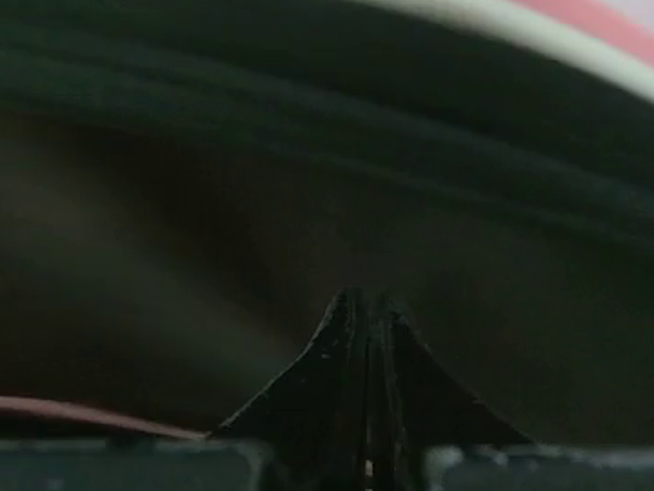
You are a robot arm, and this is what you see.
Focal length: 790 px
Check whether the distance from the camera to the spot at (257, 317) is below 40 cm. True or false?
True.
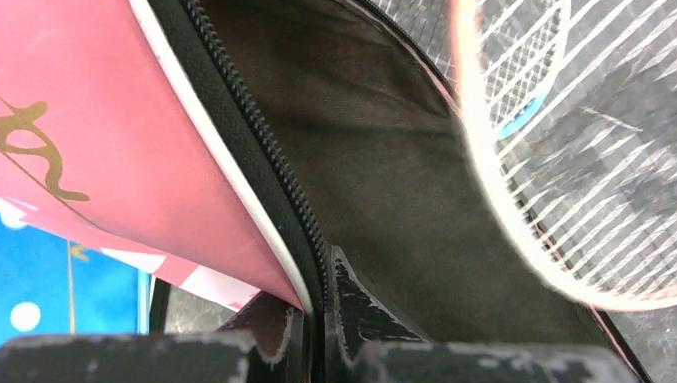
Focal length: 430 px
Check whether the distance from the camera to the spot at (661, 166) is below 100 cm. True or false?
True.
